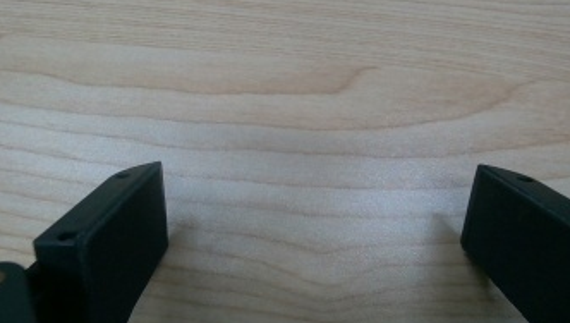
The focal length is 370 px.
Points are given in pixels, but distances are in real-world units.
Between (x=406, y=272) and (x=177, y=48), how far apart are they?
0.104m

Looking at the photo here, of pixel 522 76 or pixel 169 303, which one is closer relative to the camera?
pixel 169 303

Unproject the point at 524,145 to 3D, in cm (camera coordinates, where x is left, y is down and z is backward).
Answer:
(-7.3, -0.5, -11.5)

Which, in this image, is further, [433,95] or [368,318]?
[433,95]

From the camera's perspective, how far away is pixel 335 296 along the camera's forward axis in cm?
9.3

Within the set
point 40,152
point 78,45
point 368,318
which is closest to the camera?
point 368,318

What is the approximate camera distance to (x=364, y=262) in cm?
9.8

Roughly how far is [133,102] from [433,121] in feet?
0.318

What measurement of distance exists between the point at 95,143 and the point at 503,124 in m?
0.128

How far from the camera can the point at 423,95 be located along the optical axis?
0.124m

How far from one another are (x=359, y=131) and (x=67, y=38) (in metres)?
0.110

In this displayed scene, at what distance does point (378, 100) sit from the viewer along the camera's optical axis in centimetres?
12.3

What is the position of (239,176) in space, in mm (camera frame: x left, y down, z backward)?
(13, 4, -109)

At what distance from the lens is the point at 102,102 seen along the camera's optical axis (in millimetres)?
121

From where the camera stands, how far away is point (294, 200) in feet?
0.346

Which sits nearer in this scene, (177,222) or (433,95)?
(177,222)

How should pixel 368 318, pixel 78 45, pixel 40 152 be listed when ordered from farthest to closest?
pixel 78 45 > pixel 40 152 > pixel 368 318

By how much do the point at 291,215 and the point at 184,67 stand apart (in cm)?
6.5

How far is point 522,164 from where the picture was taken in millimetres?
112

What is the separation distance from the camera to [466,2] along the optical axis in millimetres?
146

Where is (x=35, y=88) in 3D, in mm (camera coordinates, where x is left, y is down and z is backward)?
(84, -25, -124)

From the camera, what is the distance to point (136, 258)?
73 millimetres

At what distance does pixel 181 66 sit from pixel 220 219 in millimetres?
59
